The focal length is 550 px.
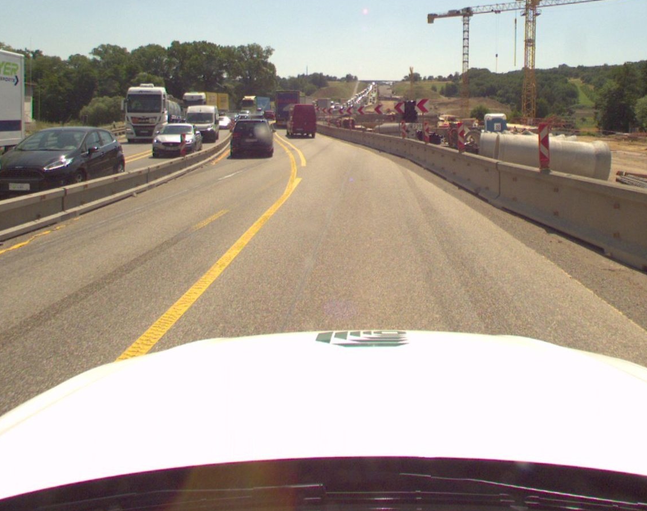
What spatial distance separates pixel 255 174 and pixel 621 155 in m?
26.6

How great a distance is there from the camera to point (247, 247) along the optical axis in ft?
23.4

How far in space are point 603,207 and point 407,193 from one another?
577 cm

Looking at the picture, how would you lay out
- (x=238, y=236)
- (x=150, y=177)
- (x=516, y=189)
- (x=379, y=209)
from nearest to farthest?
(x=238, y=236) → (x=516, y=189) → (x=379, y=209) → (x=150, y=177)

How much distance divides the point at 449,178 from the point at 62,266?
973 centimetres

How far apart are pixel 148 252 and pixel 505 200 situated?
5932mm

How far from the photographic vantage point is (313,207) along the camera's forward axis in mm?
10219

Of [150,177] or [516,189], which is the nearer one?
[516,189]

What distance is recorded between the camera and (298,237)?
7.57m

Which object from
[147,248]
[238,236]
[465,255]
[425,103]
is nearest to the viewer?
[465,255]

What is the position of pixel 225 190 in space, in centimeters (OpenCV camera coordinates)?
(-221, -149, 1284)

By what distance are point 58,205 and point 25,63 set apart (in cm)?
940

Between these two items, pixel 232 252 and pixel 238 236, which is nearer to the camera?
pixel 232 252

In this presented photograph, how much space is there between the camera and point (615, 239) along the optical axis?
6.23 metres

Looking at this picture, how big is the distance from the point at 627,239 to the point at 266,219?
206 inches

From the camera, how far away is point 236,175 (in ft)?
53.1

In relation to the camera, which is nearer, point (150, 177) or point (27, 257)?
point (27, 257)

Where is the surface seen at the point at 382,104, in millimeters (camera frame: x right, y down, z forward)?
(3363, -8174, 29792)

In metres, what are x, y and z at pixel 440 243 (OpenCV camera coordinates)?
(1.48, -0.15, 6.99)

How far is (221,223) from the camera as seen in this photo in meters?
8.69

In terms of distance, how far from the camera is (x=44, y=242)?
299 inches

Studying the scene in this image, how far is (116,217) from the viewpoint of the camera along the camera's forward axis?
9362mm

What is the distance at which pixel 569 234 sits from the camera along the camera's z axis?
24.1 feet
